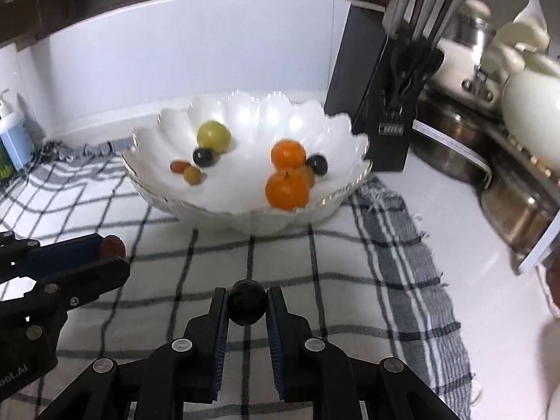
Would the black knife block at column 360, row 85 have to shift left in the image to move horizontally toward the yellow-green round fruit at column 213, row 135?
yes

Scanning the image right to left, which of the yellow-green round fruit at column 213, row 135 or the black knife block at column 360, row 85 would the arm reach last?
the yellow-green round fruit

